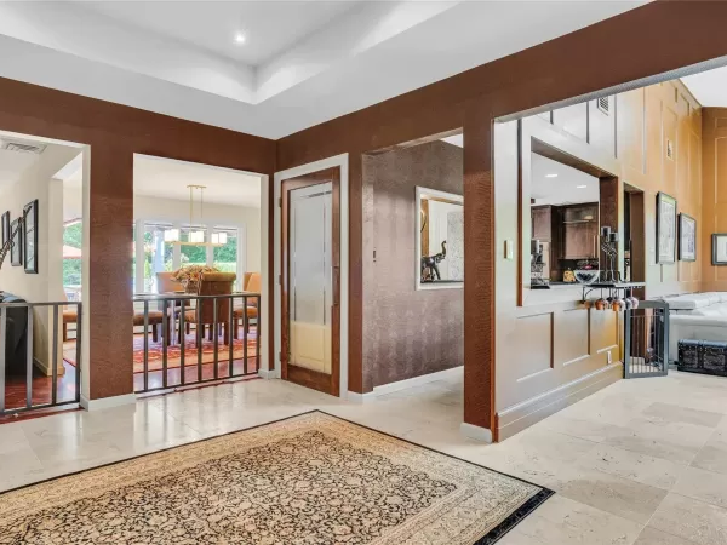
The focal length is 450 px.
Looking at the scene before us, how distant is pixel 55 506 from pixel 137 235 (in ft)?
22.3

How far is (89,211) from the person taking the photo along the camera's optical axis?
10.9 ft

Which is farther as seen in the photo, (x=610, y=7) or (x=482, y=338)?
(x=482, y=338)

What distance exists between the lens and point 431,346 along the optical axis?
4.72m

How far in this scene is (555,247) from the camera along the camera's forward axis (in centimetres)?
876

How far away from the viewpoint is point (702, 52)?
7.28ft

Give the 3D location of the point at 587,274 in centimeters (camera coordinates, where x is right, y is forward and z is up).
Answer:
(193, 406, -2)

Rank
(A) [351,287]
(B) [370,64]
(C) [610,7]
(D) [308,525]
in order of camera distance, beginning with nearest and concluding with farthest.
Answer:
(D) [308,525]
(C) [610,7]
(B) [370,64]
(A) [351,287]

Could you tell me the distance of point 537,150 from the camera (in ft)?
12.1

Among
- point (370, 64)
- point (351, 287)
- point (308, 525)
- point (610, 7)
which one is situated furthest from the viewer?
point (351, 287)

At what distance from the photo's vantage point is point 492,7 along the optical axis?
237 centimetres

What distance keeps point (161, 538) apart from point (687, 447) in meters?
3.12

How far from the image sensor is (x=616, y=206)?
4.86 meters

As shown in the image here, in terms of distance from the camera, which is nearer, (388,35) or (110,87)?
(388,35)

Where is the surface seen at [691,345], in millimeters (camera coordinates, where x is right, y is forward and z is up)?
(3765, 5480, -848)

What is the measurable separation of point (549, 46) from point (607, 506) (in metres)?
2.49

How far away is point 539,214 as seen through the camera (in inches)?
346

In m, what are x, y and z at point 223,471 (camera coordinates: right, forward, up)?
(-0.77, 2.38, -1.09)

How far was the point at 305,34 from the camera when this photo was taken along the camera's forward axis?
315cm

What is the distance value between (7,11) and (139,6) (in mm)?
739

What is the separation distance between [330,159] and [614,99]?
10.9ft

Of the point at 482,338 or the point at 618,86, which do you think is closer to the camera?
the point at 618,86

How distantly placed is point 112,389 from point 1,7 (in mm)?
2694
